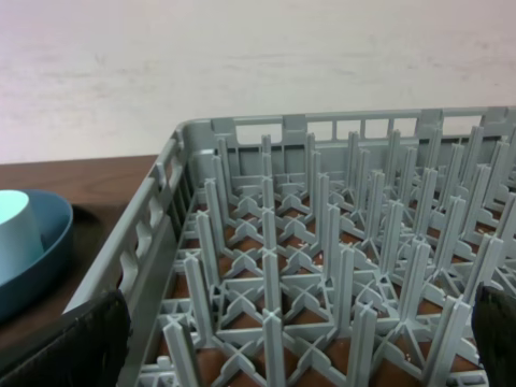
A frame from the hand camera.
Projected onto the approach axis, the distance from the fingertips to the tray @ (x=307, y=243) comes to 9.4 in.
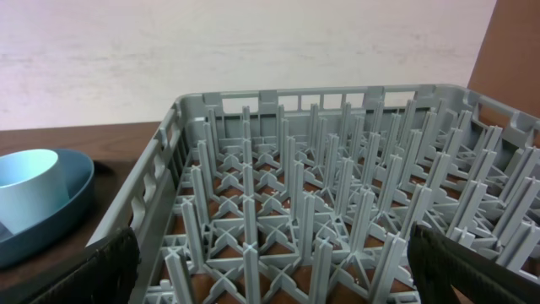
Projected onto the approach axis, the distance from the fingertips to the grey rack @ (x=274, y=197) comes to 8.7 in.
